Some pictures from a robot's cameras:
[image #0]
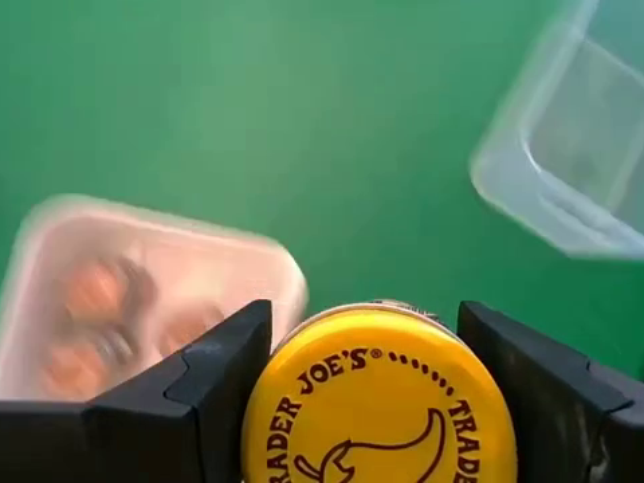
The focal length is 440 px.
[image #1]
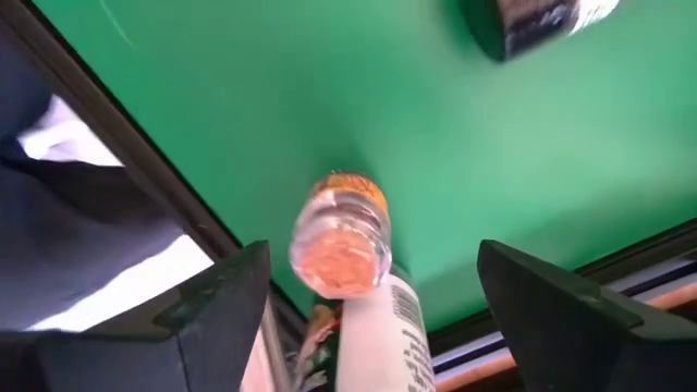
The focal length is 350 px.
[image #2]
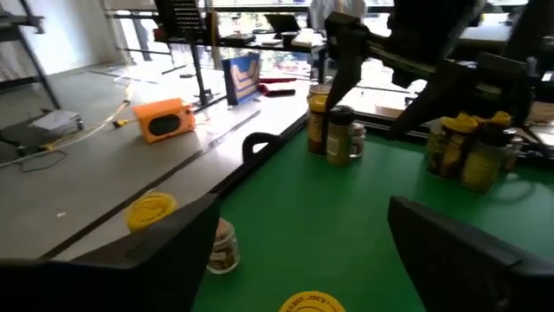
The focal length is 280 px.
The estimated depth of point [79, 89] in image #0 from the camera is 295 mm.
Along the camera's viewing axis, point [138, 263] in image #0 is 289 mm out.
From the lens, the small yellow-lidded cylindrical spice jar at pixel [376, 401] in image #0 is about 73 mm away.
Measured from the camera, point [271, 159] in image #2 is 545 mm away.
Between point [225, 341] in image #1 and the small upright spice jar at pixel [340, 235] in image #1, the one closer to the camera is point [225, 341] in image #1.
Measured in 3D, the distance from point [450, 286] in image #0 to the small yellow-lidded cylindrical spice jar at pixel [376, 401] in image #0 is 273 mm.
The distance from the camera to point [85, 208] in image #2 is 1663 mm.
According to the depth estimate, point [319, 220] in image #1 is 137 mm from the camera.
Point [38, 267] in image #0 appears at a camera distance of 278 mm.
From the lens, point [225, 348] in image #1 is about 62 mm away.
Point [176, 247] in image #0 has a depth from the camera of 295 mm.
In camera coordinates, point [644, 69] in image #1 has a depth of 149 mm.
